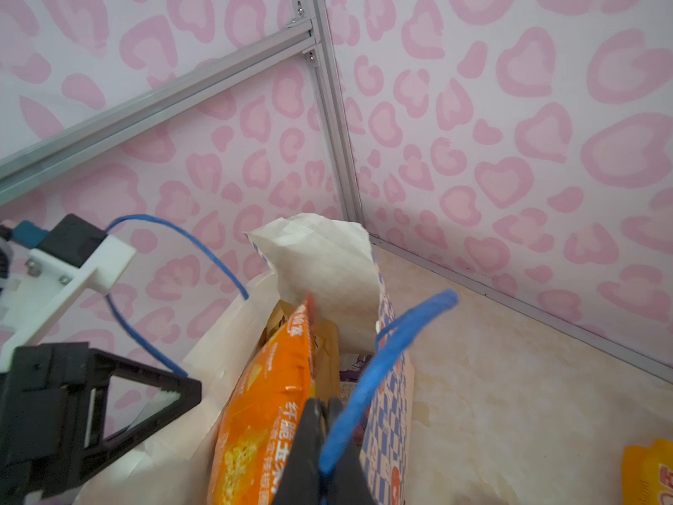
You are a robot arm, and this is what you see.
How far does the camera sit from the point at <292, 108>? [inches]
approximately 19.3 inches
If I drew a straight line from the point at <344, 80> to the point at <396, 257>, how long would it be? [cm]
approximately 32.9 centimeters
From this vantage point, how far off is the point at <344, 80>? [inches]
approximately 19.3 inches
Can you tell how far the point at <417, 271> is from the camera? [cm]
approximately 56.9 centimeters
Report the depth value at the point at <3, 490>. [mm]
approximately 105 millimeters
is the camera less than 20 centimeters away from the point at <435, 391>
no
